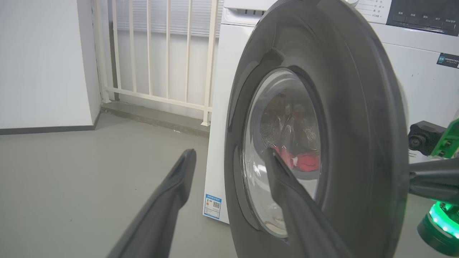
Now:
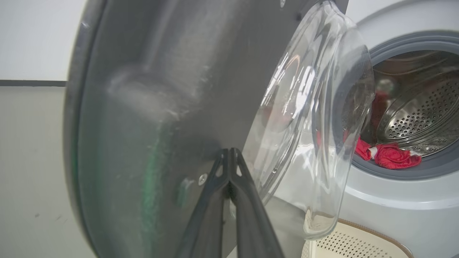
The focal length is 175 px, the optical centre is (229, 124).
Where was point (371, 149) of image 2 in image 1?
[294, 159]
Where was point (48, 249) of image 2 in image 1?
out of view
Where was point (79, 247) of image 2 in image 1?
out of view
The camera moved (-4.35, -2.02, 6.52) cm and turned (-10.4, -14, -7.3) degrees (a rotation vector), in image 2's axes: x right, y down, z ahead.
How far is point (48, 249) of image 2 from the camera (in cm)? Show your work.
Match in image 1: out of view, so can't triangulate
Depth by eye ≈ 45.7 cm
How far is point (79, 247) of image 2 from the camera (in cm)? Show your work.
Match in image 1: out of view, so can't triangulate
Depth by eye ≈ 47.4 cm
